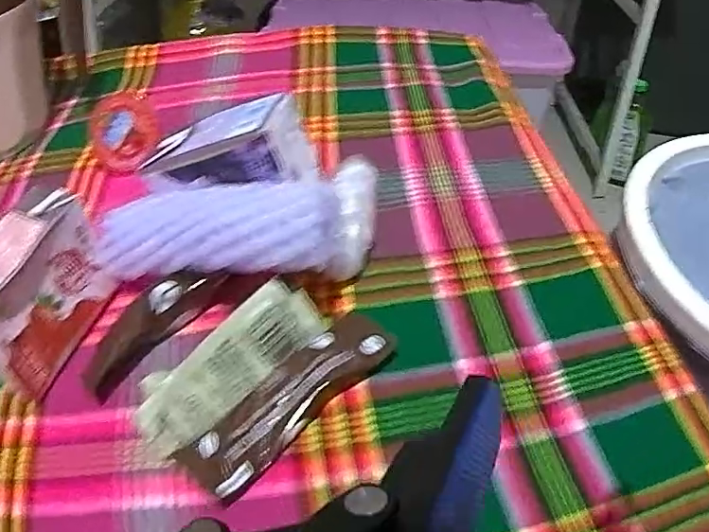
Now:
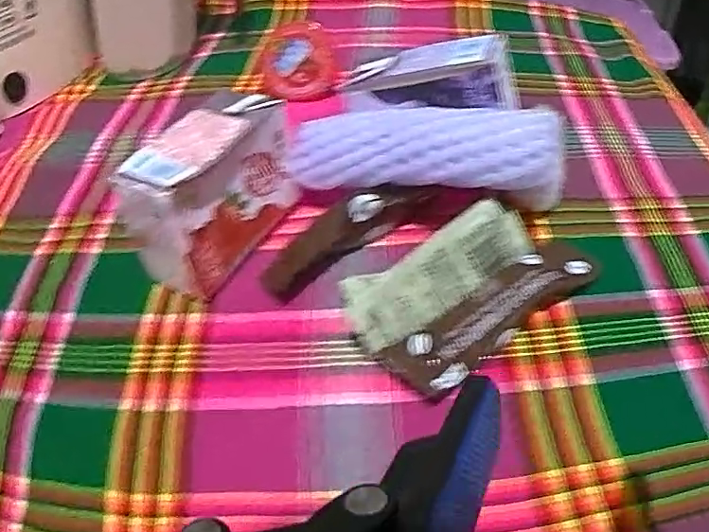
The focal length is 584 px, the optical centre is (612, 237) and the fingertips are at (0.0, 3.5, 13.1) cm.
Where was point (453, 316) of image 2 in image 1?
[240, 412]
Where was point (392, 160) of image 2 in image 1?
[181, 247]
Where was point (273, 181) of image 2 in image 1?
[84, 276]
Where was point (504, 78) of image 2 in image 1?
[287, 142]
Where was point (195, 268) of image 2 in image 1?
[19, 375]
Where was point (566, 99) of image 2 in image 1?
[398, 139]
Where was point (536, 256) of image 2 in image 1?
[328, 336]
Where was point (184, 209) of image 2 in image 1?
out of view
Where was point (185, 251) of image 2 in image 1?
[5, 361]
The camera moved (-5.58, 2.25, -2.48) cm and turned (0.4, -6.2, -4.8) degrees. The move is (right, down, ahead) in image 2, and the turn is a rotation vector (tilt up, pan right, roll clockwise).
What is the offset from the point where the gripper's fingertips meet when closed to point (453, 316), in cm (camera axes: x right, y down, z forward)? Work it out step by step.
In image 1: (240, 412)
Lens distortion: too large to triangulate
Estimated depth ~ 19.9 cm
Right of the camera ~ -5.6 cm
Down from the camera ~ 2.8 cm
Offset = (right, down, depth) - fingertips = (-5.6, 2.8, 19.9) - (0.0, 3.5, 13.1) = (-5.6, -0.7, 6.8) cm
Would the fingertips close on that exact spot? no
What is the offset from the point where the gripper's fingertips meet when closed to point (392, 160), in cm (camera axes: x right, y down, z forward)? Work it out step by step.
In image 1: (181, 247)
Lens distortion: too large to triangulate
Estimated depth ~ 21.6 cm
Right of the camera ~ -8.6 cm
Down from the camera ~ -3.0 cm
Offset = (right, down, depth) - fingertips = (-8.6, -3.0, 21.6) - (0.0, 3.5, 13.1) = (-8.6, -6.5, 8.5) cm
Would the fingertips close on that exact spot? no
